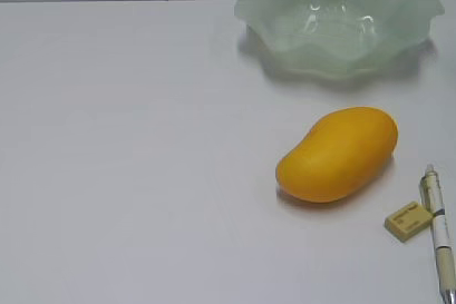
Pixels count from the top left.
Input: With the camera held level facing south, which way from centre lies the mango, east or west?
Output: west
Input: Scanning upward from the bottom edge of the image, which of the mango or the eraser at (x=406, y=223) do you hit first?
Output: the eraser
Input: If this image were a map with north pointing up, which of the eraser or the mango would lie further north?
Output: the mango
